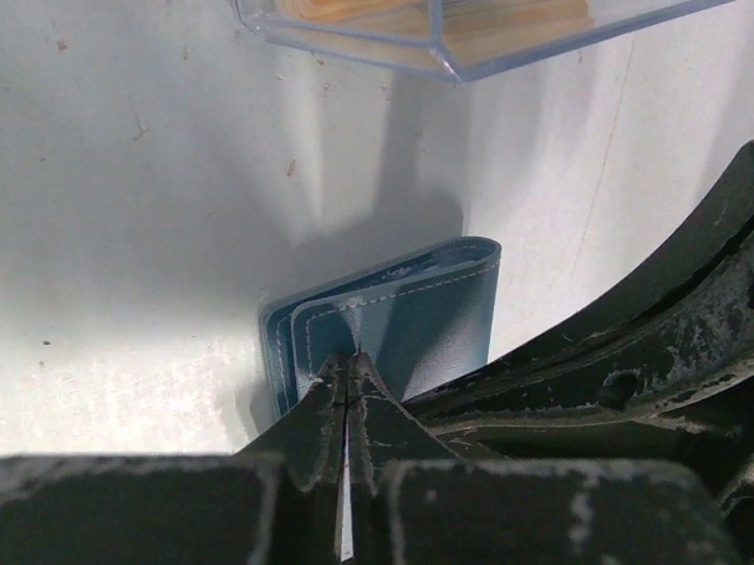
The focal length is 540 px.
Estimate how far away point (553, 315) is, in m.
0.231
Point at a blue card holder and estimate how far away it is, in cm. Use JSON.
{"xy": [406, 311], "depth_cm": 15.7}
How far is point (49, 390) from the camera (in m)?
0.119
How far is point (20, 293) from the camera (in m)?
0.107
